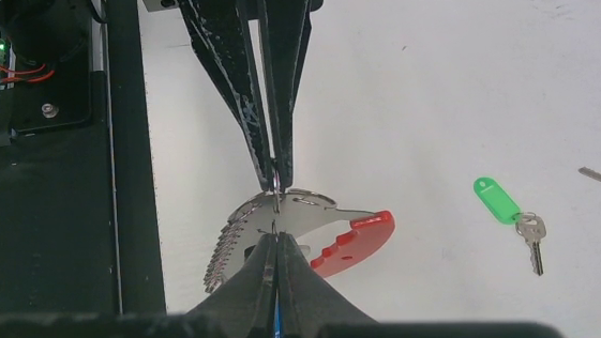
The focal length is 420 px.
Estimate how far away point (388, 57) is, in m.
0.434
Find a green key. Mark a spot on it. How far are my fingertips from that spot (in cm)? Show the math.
Where the fingertips would meet: at (276, 245), depth ≈ 14.9 cm
Green key: at (495, 198), depth ≈ 36.3 cm
Forward = object depth − fingertip depth = 36.3 − 14.9 = 21.4 cm
Right of the fingertips ≈ 18.9 cm
Down from the fingertips ≈ -1.5 cm
Straight-line distance = √(forward² + right² + down²) = √(21.4² + 18.9² + (-1.5)²) = 28.6 cm
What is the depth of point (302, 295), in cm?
9.1
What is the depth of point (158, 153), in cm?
37.5
